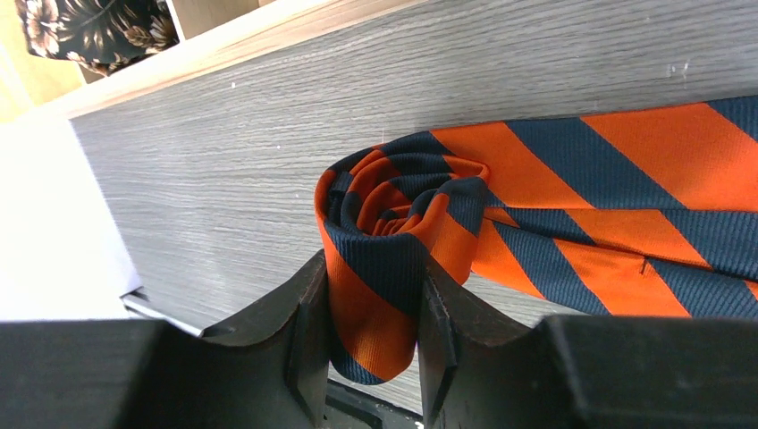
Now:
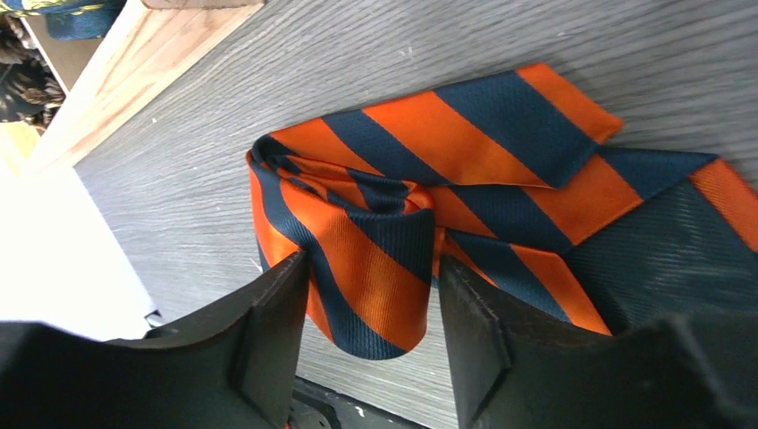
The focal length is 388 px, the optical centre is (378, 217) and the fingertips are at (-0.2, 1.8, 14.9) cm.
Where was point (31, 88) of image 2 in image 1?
[136, 26]
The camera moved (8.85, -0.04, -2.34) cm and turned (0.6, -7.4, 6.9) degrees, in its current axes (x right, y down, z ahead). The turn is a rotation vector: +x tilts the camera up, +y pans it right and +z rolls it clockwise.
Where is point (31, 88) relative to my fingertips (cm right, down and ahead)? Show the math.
Same point in image 1: (136, 26)
Lens distortion: small
With the camera's turn undone = (136, 26) rotated by (-0.6, 7.4, -6.9) degrees = (183, 69)
Disparity in x = 183 − 31 = 152 px
Pixels from centre = 183 − 378 = -195 px
Depth = (focal length × move right − pixels from centre × move ahead) ÷ disparity = (388 × 8.85 − (-195) × (-2.34)) ÷ 152 = (3433.8 − 456.3) ÷ 152 = 2977.5 ÷ 152 = 19.6 cm
Right of the camera ≈ -17.8 cm
Down from the camera ≈ -6.6 cm
Offset = (right, down, depth) − fingertips = (-17.8, -6.6, 19.6) − (-0.2, 1.8, 14.9) = (-17.6, -8.4, 4.7) cm
Between the fingers? no
